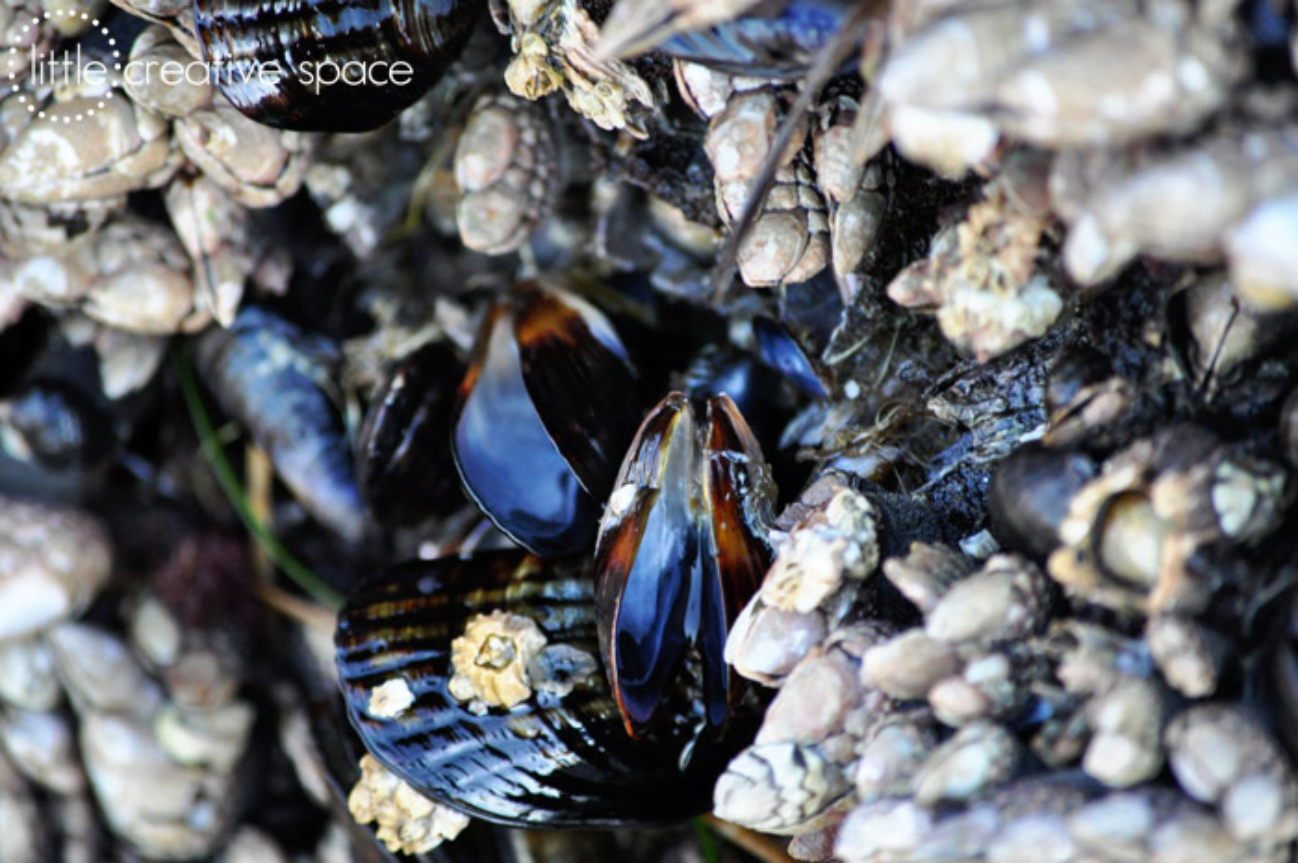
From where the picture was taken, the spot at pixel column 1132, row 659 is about 25.5 centimetres away.
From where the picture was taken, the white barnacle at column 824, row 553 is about 28.4 centimetres away.
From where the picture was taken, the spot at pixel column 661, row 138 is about 35.0 centimetres away.
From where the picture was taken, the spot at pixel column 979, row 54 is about 23.2 centimetres away.
